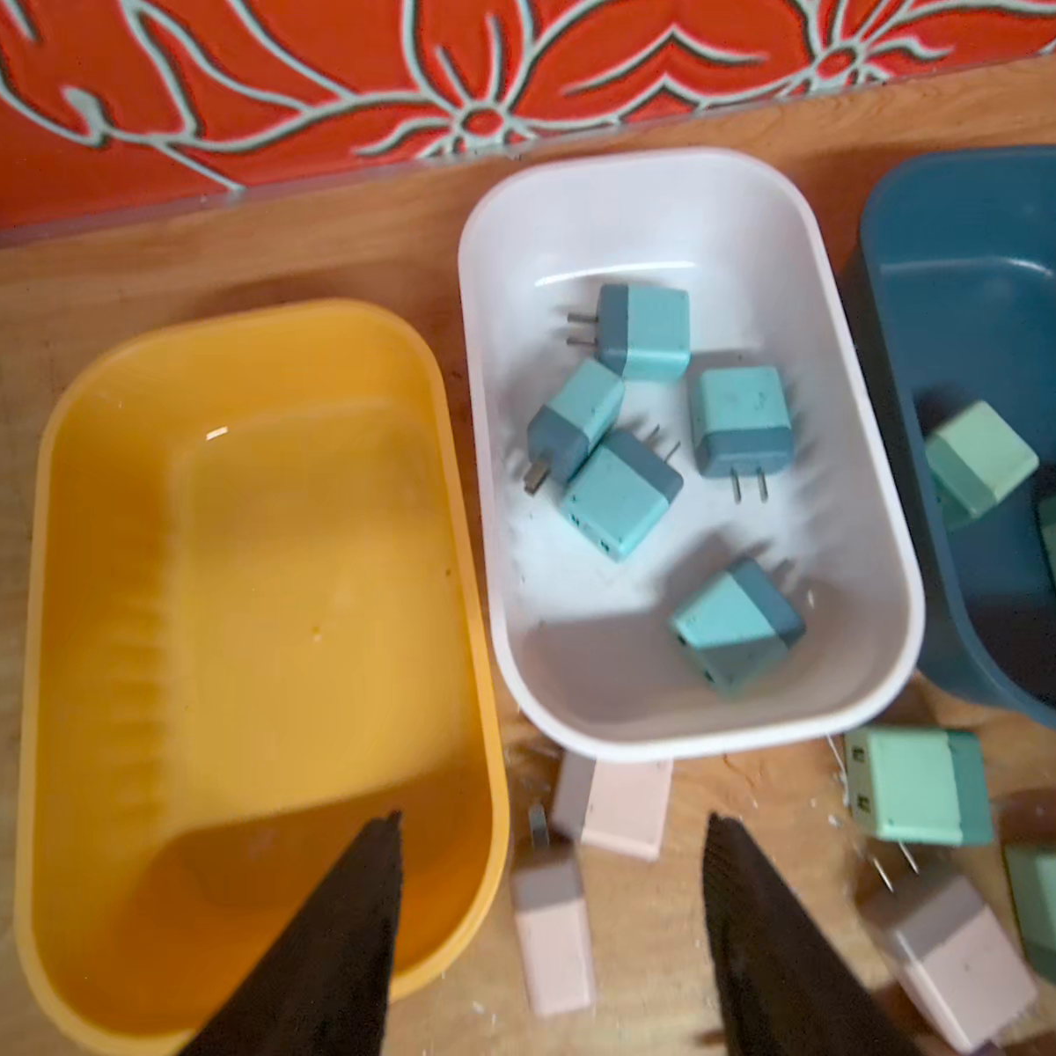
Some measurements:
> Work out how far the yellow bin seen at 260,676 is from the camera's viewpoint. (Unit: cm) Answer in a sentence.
From where the picture was taken, the yellow bin seen at 260,676 is about 27.5 centimetres away.
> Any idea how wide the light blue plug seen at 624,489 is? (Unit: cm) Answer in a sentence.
The true width of the light blue plug seen at 624,489 is 4.0 centimetres.
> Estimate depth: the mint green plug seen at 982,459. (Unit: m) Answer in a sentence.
The mint green plug seen at 982,459 appears at a camera distance of 0.273 metres.
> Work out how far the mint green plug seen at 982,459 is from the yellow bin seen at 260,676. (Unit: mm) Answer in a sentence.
As the crow flies, the mint green plug seen at 982,459 to the yellow bin seen at 260,676 is 347 millimetres.
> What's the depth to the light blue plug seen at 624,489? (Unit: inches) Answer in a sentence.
The light blue plug seen at 624,489 appears at a camera distance of 10.6 inches.
